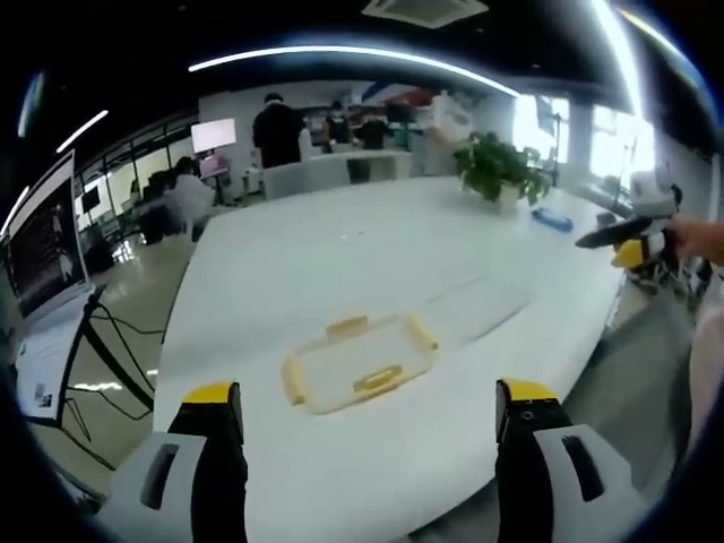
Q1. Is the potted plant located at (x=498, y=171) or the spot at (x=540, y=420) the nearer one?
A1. Going with the spot at (x=540, y=420).

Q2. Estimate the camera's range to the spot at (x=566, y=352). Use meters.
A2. Around 0.266 meters.

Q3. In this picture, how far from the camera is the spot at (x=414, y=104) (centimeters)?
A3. Close to 411.5 centimeters.

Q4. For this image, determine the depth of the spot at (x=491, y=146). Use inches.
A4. About 27.8 inches from the camera.

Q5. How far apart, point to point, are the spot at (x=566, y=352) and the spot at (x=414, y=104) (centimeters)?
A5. ~533.8 centimeters

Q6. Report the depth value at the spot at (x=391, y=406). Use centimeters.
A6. About 24.6 centimeters from the camera.

